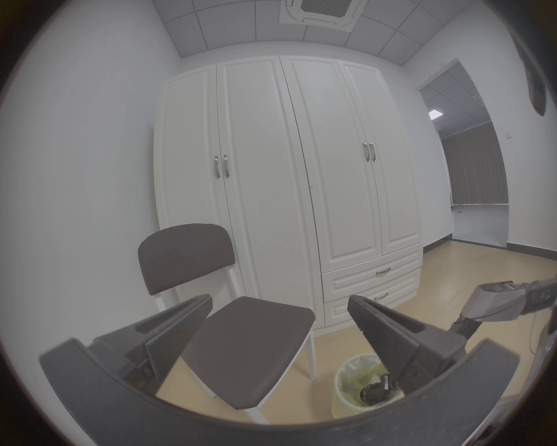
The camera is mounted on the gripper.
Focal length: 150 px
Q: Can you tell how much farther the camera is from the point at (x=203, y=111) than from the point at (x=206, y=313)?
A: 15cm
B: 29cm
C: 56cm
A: C
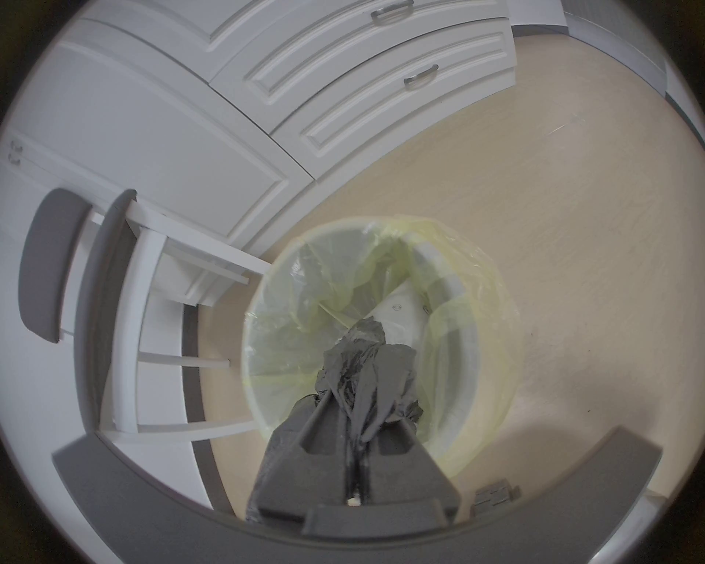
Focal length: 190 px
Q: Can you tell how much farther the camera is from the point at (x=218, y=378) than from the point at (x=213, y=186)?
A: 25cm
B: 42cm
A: A
